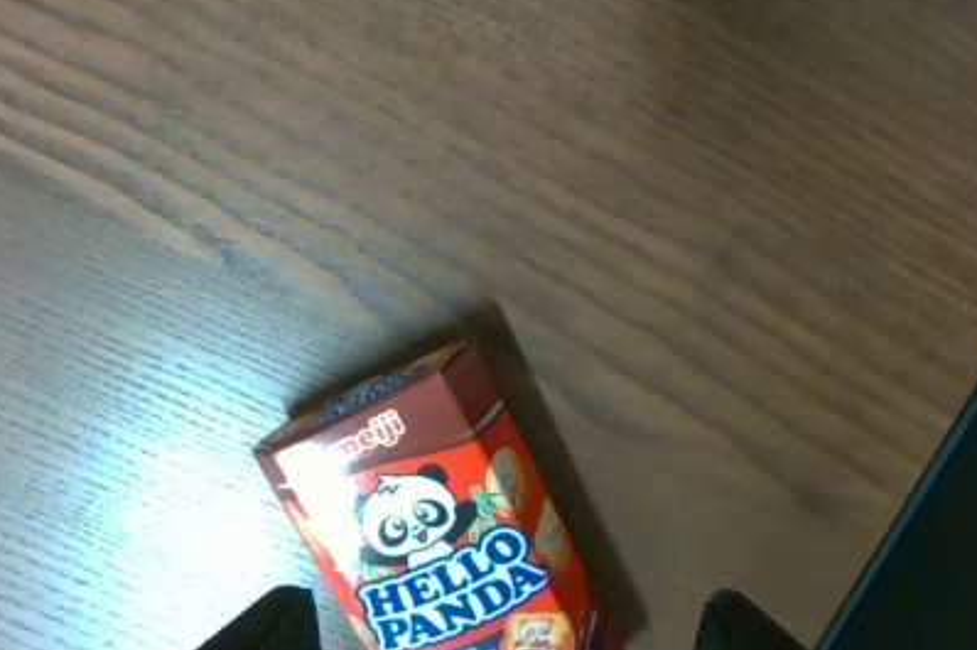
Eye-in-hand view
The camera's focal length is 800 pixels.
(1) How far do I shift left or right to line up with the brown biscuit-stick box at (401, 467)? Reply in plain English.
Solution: 3.0 centimeters to the left, more or less.
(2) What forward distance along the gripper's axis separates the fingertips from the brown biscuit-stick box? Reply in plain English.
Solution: Looks like 12.9 centimeters.
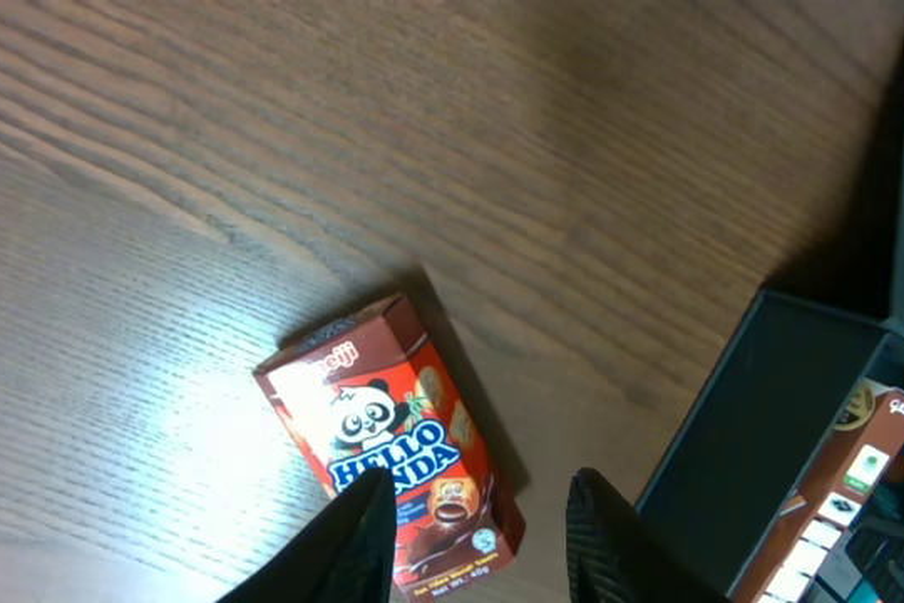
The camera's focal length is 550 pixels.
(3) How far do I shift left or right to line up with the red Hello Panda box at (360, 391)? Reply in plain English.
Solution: 5.1 centimeters to the left, more or less.
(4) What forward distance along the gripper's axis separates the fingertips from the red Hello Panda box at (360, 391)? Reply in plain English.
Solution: Looks like 12.7 centimeters.
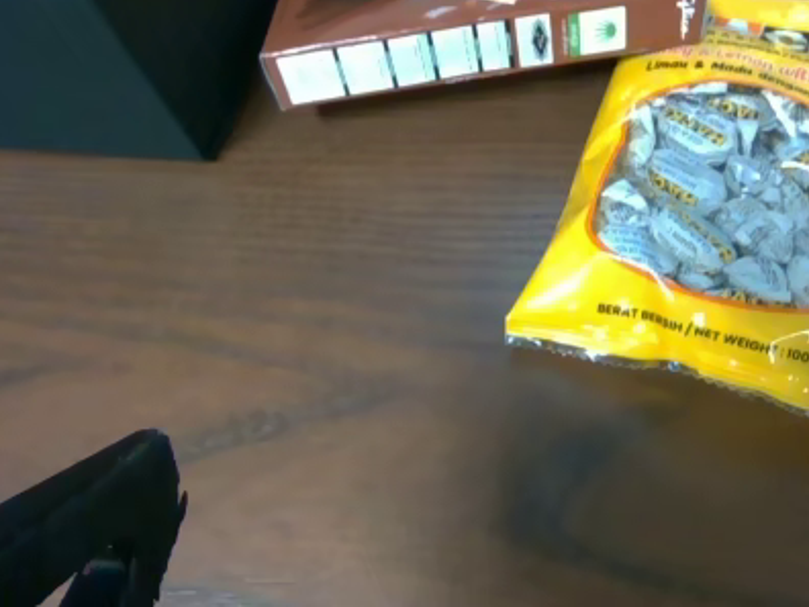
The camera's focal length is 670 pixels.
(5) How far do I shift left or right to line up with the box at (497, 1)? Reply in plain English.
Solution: 0.2 centimeters to the right, more or less.
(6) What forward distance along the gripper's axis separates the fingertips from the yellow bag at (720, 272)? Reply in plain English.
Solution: Looks like 8.7 centimeters.
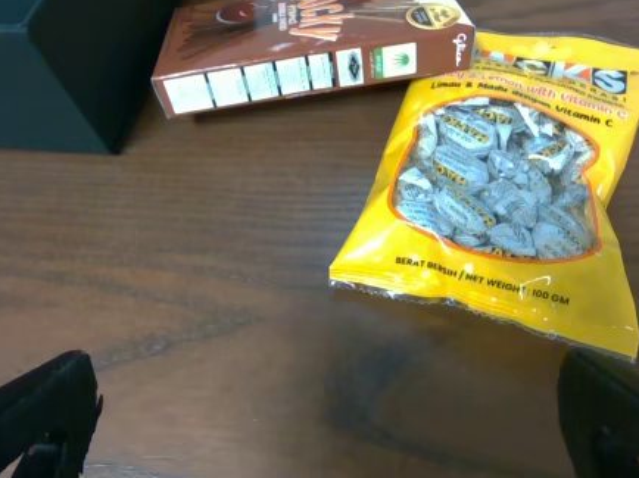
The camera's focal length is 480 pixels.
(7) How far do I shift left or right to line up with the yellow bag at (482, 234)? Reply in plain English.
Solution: 6.0 centimeters to the right, more or less.
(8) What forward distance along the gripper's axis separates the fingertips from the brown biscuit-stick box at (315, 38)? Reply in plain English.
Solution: Looks like 15.9 centimeters.
